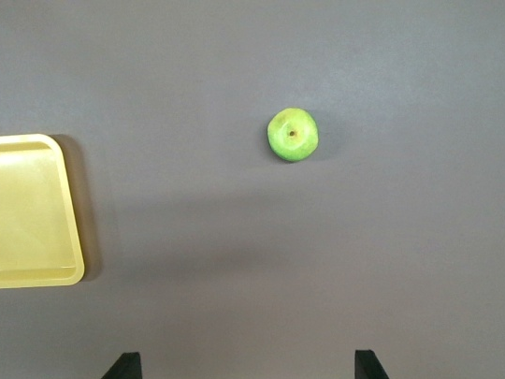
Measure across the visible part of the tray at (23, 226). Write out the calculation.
Actual size ≈ 26.1 cm
Edges: (20, 136), (28, 285)
Size in the image = sqrt((28 - 20)^2 + (285 - 136)^2) = 149 px
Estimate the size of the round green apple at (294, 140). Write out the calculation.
Actual size ≈ 7.6 cm
Edges: (285, 110), (301, 159)
Size in the image = sqrt((301 - 285)^2 + (159 - 110)^2) = 52 px
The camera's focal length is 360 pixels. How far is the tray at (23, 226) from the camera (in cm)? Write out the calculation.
Depth = focal length * actual size / size in the image = 360 * 26.1 / 149 = 63.1 cm
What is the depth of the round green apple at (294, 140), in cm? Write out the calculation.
Depth = focal length * actual size / size in the image = 360 * 7.6 / 52 = 52.6 cm
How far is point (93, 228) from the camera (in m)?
0.647
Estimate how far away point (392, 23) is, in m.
0.545
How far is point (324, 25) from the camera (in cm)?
55.0
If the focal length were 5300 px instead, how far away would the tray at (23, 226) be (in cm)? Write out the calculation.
Depth = focal length * actual size / size in the image = 5300 * 26.1 / 149 = 928.4 cm
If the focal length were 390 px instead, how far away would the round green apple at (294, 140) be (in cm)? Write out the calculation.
Depth = focal length * actual size / size in the image = 390 * 7.6 / 52 = 57.0 cm
